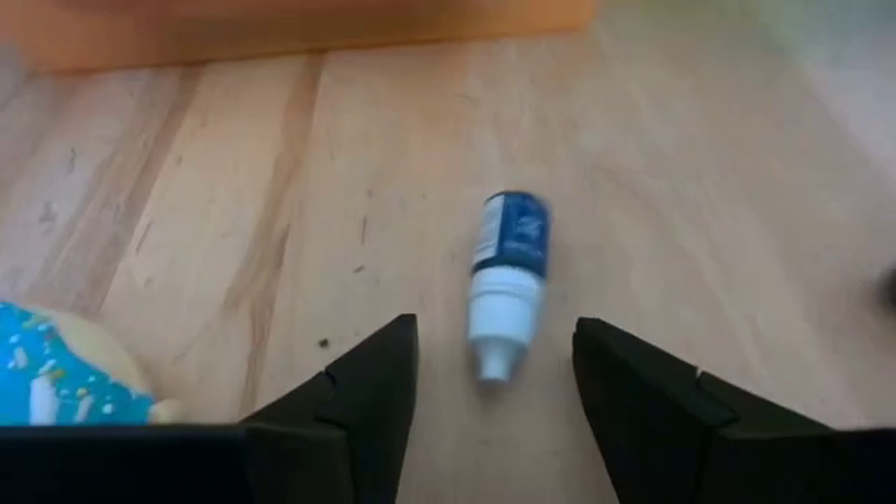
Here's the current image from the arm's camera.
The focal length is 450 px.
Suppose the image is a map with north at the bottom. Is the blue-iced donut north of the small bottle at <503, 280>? yes
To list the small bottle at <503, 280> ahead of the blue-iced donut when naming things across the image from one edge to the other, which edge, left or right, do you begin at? right
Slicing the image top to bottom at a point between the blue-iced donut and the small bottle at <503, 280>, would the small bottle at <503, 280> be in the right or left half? right
